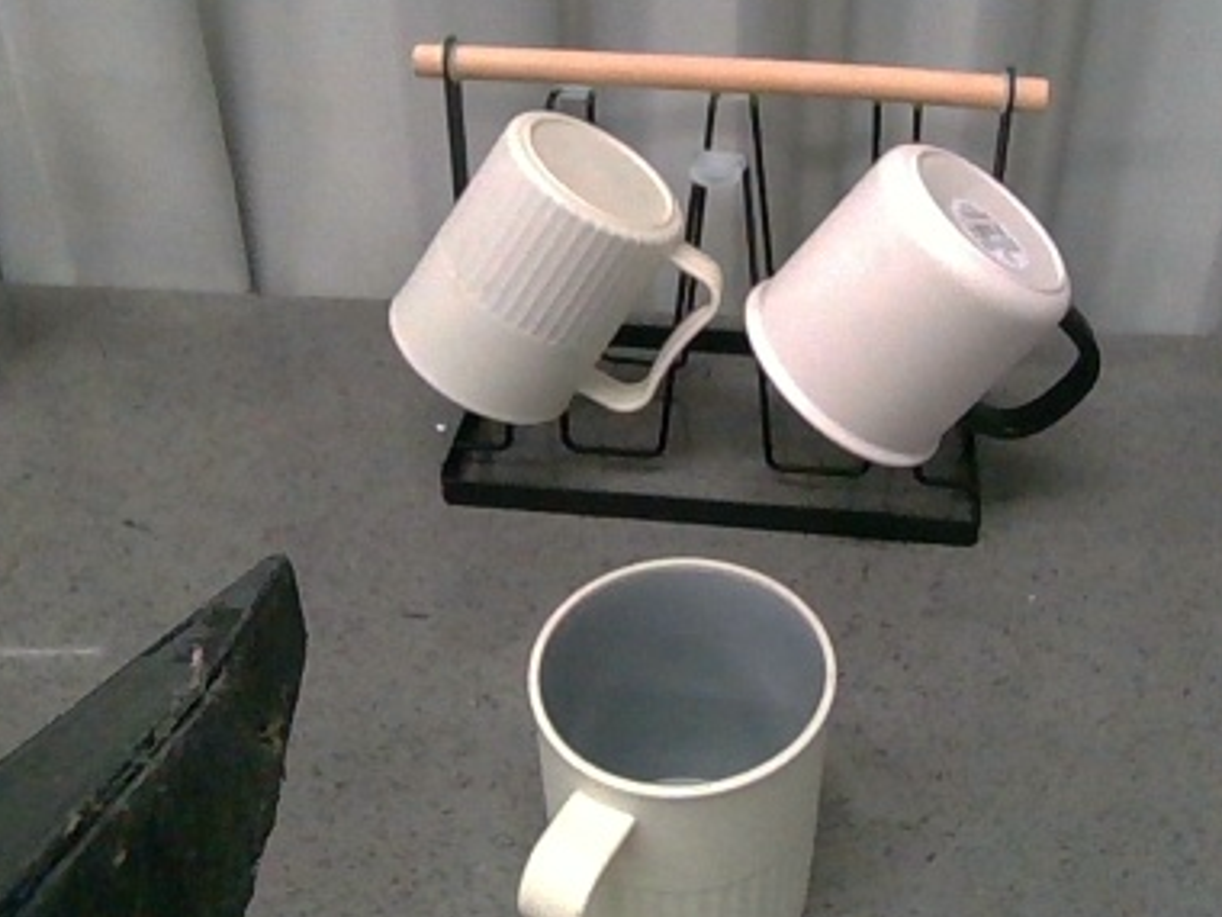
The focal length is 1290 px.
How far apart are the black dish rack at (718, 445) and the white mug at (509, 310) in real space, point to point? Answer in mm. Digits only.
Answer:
149
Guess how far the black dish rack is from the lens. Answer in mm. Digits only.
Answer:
578
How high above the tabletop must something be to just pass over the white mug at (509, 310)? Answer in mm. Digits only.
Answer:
164
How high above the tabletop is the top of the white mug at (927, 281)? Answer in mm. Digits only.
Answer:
162
